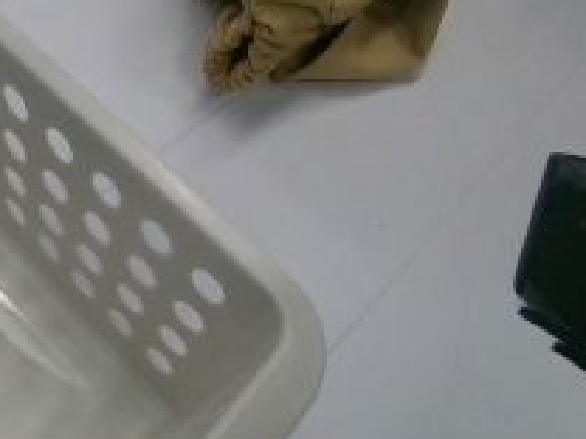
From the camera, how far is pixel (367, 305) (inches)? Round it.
9 in.
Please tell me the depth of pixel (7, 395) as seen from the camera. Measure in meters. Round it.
0.16 m.
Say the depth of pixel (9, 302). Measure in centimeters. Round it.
17 cm.
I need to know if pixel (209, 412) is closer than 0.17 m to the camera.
Yes.
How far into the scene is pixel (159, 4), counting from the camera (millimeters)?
260 mm.
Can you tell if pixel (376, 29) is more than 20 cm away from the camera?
Yes.
